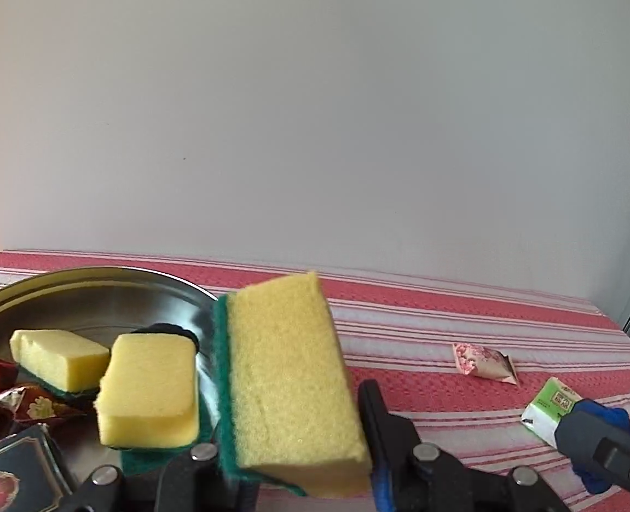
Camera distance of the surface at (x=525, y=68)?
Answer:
Estimated at 35.9 cm.
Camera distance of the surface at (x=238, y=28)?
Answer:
Estimated at 32.3 cm.
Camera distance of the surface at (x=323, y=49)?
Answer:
Estimated at 34.4 cm.
